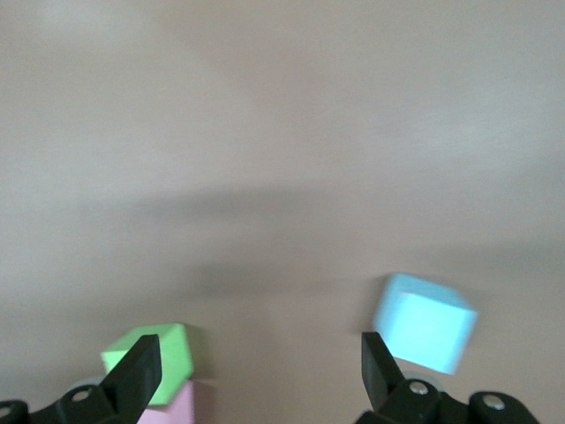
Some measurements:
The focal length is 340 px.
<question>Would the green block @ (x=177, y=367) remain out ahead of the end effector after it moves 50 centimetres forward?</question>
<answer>no</answer>
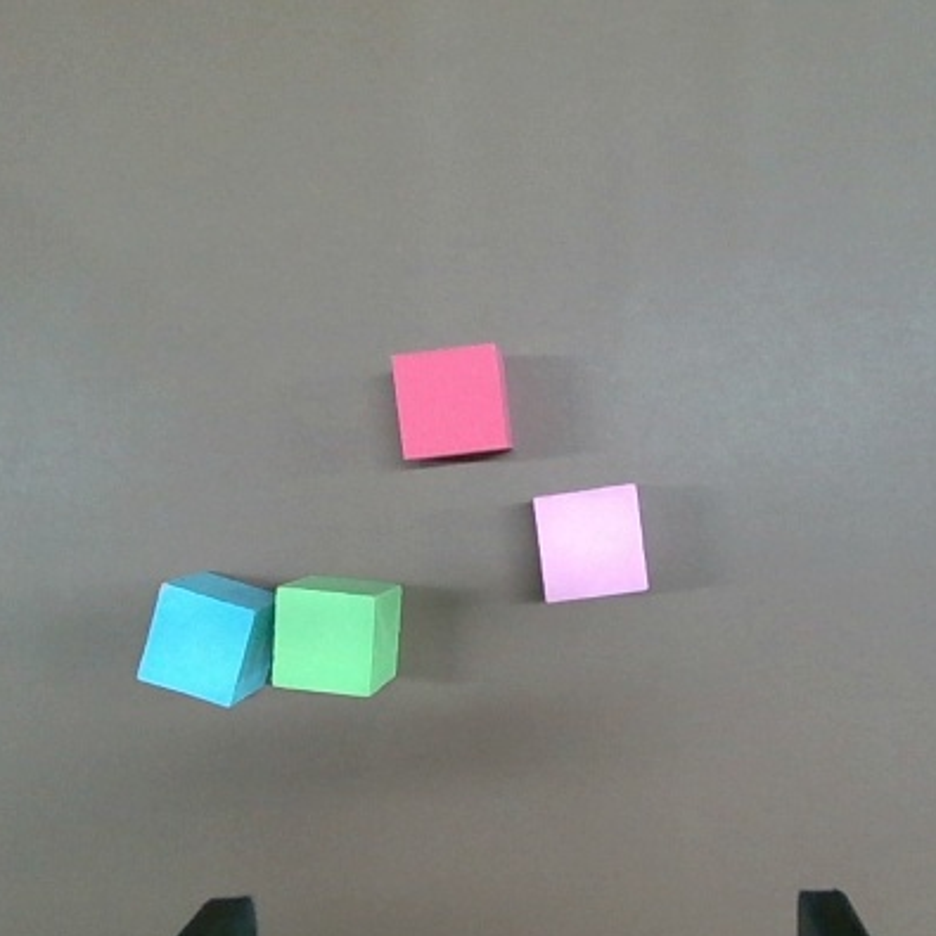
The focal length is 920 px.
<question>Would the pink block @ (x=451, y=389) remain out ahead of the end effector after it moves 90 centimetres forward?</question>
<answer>no</answer>
